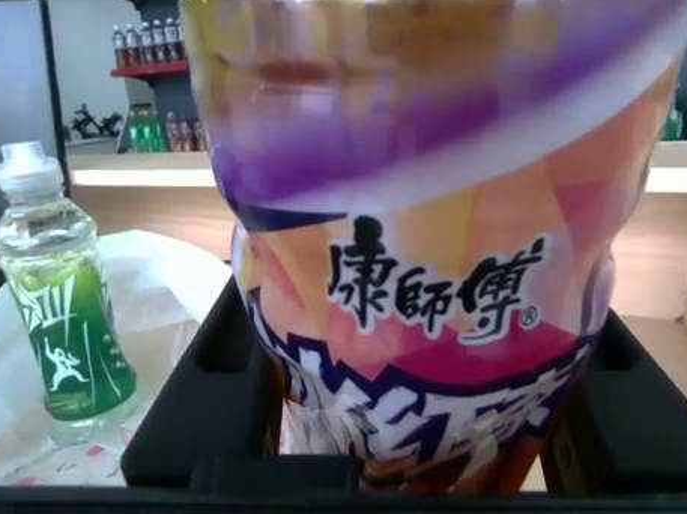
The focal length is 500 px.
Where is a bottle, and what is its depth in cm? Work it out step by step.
Pixel: (45, 238)
Edge pixels: (15, 144), (104, 427)
Size in the image = √((104 - 15)² + (427 - 144)²) = 297 px
Physical size ≈ 23.6 cm
Depth = focal length × physical size / size in the image = 500 × 23.6 / 297 = 39.7 cm
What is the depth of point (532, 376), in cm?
7.1
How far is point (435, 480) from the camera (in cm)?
8.0
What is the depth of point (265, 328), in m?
0.077
